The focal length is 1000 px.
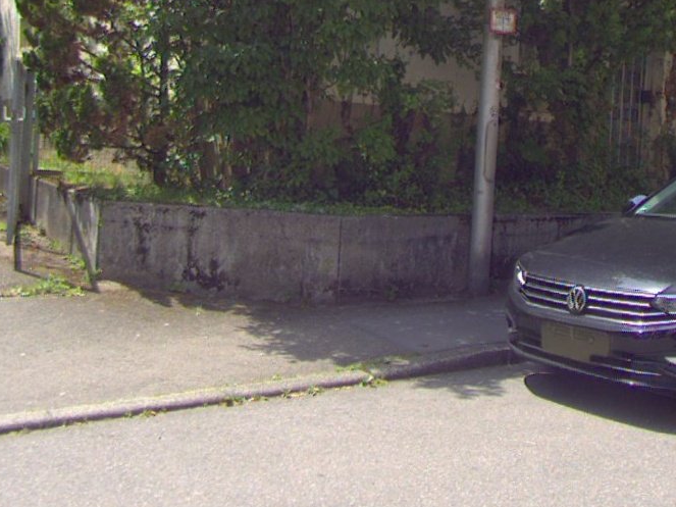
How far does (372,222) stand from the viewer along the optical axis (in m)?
8.06

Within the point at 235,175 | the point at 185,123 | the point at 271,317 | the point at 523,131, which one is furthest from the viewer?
the point at 523,131

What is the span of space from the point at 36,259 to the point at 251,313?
7.54 ft

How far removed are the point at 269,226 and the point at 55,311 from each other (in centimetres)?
179

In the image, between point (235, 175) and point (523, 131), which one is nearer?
point (235, 175)

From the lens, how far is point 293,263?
7.98 metres

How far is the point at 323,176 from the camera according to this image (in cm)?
870

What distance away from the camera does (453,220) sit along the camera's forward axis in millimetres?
8563

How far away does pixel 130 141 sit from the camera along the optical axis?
937cm

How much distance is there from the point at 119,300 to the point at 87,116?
154 centimetres

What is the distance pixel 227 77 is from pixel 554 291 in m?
3.36

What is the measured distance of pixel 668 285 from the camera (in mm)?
5389

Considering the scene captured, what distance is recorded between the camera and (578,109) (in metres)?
10.2

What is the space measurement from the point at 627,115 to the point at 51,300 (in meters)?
7.88

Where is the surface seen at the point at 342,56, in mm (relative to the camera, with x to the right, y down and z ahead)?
(36, -1884, 9869)

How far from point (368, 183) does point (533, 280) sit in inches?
119

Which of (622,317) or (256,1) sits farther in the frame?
(256,1)

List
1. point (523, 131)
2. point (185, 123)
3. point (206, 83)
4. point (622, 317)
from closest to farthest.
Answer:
point (622, 317), point (206, 83), point (185, 123), point (523, 131)

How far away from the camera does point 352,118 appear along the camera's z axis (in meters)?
9.80

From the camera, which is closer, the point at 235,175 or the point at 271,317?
the point at 271,317

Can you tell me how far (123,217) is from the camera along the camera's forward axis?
8.26 m

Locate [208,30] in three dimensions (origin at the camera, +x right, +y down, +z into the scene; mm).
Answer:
(-1074, -1767, 8144)

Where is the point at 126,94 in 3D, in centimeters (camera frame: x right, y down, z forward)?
(-175, -127, 821)
